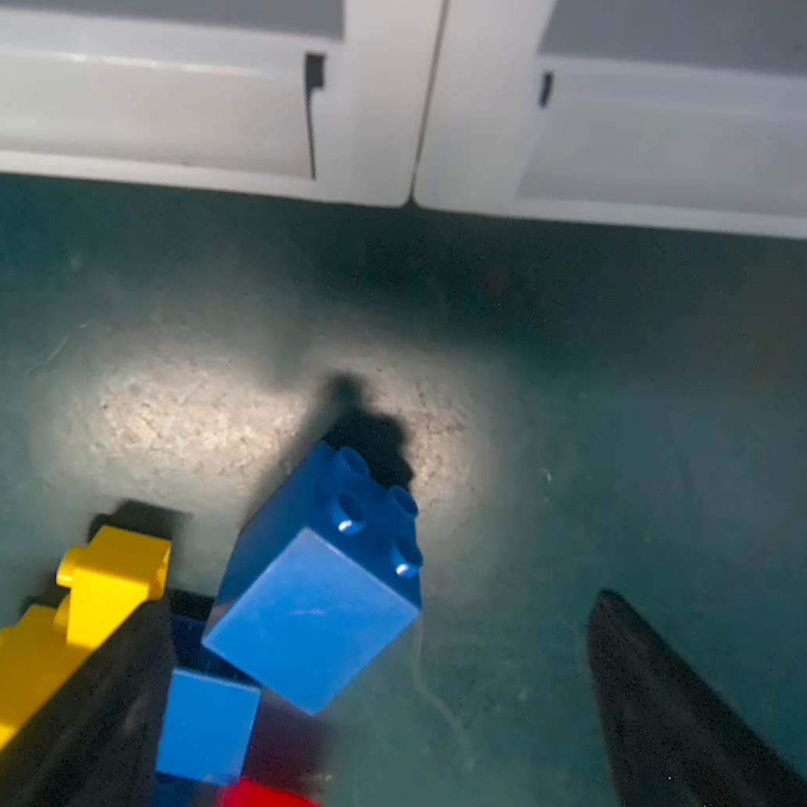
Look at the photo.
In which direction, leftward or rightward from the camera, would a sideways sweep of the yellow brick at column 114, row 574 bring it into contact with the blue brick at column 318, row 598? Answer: Rightward
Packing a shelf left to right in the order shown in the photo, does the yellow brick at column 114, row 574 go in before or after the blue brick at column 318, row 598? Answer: Before
